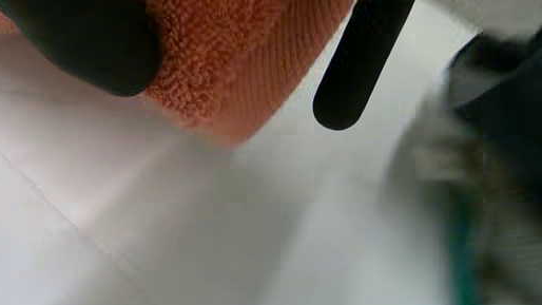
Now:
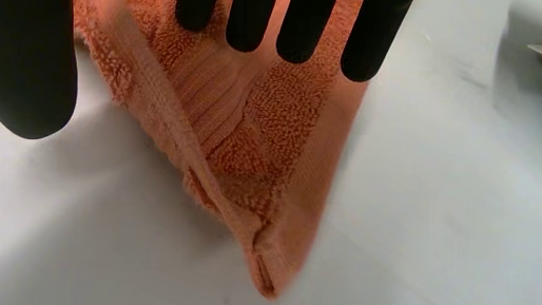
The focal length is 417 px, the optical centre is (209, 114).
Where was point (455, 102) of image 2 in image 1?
[340, 204]
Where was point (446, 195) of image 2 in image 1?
[304, 301]
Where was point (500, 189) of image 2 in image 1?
[357, 293]
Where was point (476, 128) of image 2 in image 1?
[352, 230]
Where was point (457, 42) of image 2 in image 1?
[361, 136]
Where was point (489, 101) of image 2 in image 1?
[374, 201]
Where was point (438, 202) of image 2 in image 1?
out of view
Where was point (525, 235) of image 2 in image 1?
out of view
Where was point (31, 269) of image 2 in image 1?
out of view
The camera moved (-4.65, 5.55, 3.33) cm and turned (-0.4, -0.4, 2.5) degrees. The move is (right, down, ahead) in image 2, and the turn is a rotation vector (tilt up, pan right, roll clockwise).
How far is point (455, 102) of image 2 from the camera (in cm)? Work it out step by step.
Same point in image 1: (340, 204)
Lens distortion: small
Corrected for the turn = (340, 204) rotated by (0.4, 0.4, -2.5) degrees = (347, 195)
Parallax in x = 347 - 455 = -108 px
Pixels from centre = 347 - 209 = 138 px
Depth = (focal length * move right - pixels from centre * move ahead) / parallax = (417 * (-4.65) - 138 * 3.33) / (-108) = (-1939.05 - 459.54) / (-108) = -2398.59 / (-108) = 22.2 cm
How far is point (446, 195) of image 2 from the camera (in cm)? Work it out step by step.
Same point in image 1: (304, 301)
Lens distortion: small
Corrected for the turn = (304, 301) rotated by (0.4, 0.4, -2.5) degrees = (315, 293)
Parallax in x = 315 - 446 = -131 px
Pixels from centre = 315 - 209 = 106 px
Depth = (focal length * move right - pixels from centre * move ahead) / parallax = (417 * (-4.65) - 106 * 3.33) / (-131) = (-1939.05 - 352.98) / (-131) = -2292.03 / (-131) = 17.5 cm
